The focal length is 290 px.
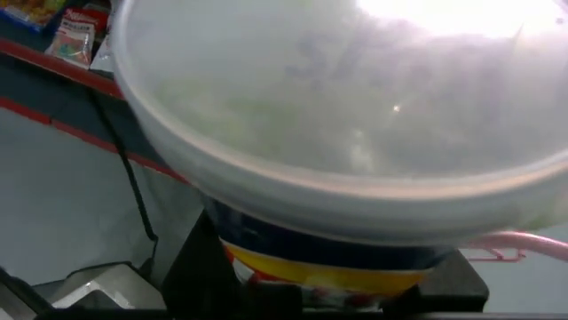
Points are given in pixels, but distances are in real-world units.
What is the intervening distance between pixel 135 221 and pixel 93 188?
21.4cm

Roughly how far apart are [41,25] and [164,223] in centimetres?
71.3

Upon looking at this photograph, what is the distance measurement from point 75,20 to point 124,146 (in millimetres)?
471

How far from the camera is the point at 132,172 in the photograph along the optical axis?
115.6 centimetres

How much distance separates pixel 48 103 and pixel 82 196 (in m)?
0.409

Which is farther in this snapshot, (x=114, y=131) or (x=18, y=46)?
(x=114, y=131)

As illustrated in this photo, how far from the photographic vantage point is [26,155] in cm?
114.2

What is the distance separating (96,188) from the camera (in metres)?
1.123

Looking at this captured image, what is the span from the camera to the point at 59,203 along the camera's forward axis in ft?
3.576

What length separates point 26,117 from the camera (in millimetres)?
1194

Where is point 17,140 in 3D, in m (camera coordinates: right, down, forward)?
(-1.051, -0.082, 1.157)

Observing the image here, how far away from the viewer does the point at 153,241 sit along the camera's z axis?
107.4cm

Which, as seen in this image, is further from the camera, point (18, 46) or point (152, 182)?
point (152, 182)

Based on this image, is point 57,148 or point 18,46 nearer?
point 18,46

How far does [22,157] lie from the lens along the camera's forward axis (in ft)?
3.727

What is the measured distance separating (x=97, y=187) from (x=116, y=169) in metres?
0.094

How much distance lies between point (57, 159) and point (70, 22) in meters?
0.589

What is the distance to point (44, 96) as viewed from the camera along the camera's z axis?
1.177 m

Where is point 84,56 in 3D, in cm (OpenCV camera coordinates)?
(-54.0, -28.6, 79.4)

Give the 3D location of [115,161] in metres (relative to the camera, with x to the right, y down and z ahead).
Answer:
(-0.666, 0.000, 1.165)

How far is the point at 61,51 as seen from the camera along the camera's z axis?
0.799m
